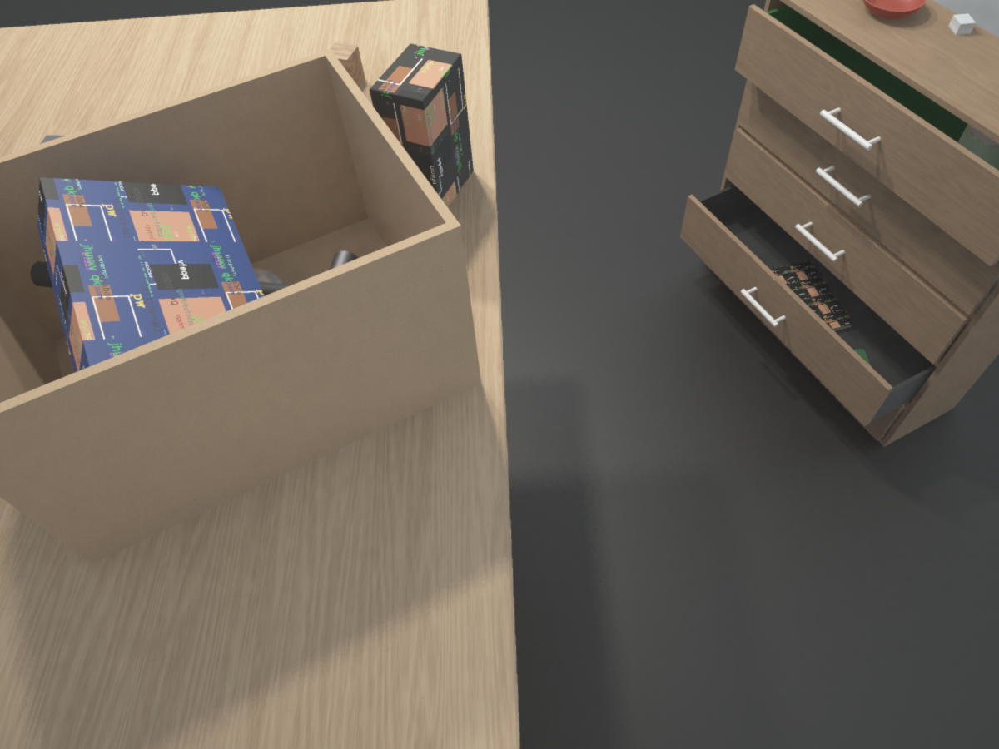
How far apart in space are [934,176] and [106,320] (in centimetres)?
124.4

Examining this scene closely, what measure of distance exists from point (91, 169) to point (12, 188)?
70 mm

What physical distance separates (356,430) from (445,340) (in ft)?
0.425

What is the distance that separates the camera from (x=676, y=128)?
2.405 metres

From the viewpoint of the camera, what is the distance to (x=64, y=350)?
813mm

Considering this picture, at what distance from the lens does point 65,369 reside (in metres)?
0.798

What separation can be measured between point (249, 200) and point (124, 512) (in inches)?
14.26

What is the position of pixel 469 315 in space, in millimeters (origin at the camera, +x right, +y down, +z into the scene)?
(-27, -54, 671)

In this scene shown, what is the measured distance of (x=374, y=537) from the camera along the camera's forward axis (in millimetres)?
668

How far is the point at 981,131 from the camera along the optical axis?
3.834 ft

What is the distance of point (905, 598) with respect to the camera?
1.490m

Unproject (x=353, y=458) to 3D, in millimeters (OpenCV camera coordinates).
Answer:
(-143, 82, 717)

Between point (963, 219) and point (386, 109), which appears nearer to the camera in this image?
point (386, 109)

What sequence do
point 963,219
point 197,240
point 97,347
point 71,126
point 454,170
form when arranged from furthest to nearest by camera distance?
point 963,219, point 71,126, point 454,170, point 197,240, point 97,347

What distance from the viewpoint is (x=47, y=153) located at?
67.6 cm

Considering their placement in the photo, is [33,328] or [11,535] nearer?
[11,535]

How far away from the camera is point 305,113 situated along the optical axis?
770mm
